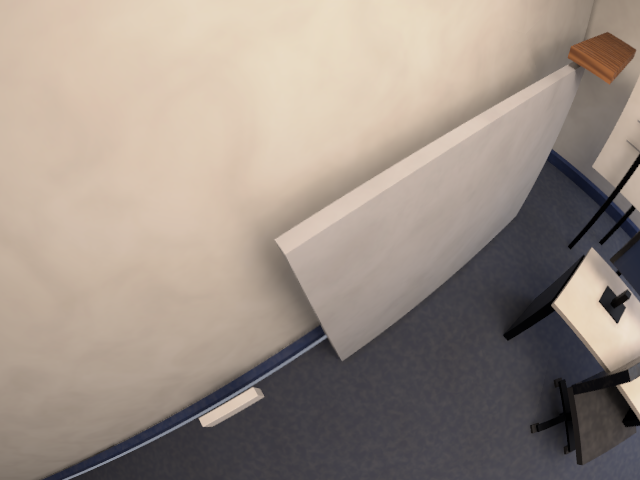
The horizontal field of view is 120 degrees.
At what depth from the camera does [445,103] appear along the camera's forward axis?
1.116 metres

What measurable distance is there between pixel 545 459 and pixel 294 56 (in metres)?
2.571

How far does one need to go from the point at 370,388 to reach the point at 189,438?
53.37 inches

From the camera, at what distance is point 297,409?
1.792 meters

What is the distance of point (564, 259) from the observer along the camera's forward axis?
1.988 meters

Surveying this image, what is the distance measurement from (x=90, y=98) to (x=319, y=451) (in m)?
2.065

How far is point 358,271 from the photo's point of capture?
972mm

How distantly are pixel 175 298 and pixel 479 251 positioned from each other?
6.994ft

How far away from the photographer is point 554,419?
1348 millimetres

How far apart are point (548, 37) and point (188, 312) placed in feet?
7.994

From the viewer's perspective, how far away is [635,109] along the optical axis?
104.3cm

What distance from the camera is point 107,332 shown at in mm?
898

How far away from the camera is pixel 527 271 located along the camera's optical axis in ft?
6.597

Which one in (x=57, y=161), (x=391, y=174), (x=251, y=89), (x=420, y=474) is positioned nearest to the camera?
(x=57, y=161)

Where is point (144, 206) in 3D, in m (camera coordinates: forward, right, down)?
(0.695, -0.453, -0.086)

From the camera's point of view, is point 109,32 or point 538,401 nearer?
point 109,32

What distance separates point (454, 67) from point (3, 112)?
1383 millimetres

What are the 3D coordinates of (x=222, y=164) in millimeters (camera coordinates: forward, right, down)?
(759, -257, -199)

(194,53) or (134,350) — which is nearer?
(194,53)

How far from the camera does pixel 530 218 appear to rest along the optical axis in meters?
2.242

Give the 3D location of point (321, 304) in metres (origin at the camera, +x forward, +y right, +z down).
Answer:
(0.990, 0.005, 0.212)

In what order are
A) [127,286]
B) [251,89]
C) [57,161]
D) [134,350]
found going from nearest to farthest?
1. [57,161]
2. [251,89]
3. [127,286]
4. [134,350]

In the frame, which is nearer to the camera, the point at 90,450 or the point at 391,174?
the point at 391,174
